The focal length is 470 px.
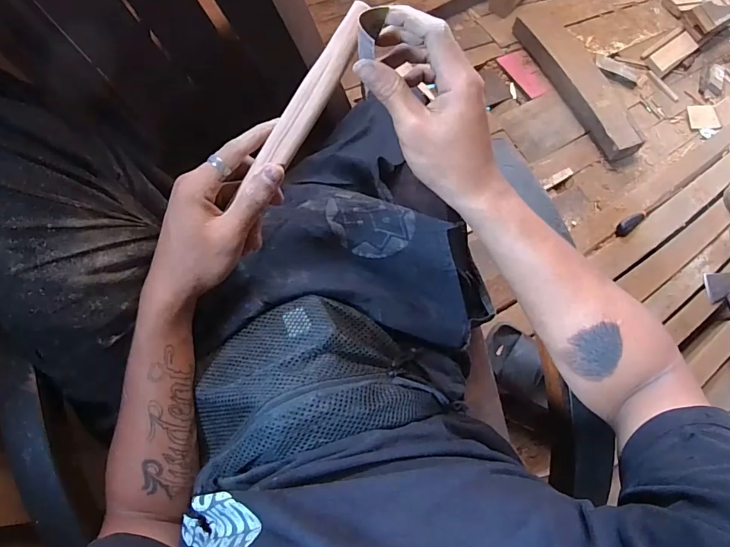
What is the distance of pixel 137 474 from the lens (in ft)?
1.09

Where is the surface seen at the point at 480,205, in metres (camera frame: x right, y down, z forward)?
(0.084, -0.048, 0.332)

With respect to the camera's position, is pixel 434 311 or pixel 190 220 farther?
pixel 434 311

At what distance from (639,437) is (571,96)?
1.16 metres

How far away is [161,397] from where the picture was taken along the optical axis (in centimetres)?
34.1

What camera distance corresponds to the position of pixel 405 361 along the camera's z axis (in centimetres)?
42.1

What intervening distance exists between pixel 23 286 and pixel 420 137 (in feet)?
1.05

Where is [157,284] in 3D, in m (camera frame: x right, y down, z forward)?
(-0.157, 0.012, 0.332)

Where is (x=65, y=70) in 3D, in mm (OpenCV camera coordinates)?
(-533, -338, 643)

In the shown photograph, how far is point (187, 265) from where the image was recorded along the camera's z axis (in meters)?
0.33

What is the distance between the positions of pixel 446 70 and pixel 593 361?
0.25m

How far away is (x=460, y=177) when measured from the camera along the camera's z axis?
12.79 inches

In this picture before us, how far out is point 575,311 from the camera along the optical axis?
13.02 inches

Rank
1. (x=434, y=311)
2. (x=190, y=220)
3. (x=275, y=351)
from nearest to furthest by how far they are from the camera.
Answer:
(x=190, y=220) → (x=275, y=351) → (x=434, y=311)

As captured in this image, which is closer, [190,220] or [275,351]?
[190,220]

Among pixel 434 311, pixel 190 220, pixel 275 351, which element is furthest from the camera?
pixel 434 311

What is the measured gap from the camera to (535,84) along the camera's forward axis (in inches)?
48.67

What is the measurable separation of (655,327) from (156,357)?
15.60 inches

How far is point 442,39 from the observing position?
288 mm

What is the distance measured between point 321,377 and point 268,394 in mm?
41

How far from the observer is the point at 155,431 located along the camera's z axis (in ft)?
1.11

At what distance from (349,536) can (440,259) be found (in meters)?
0.30
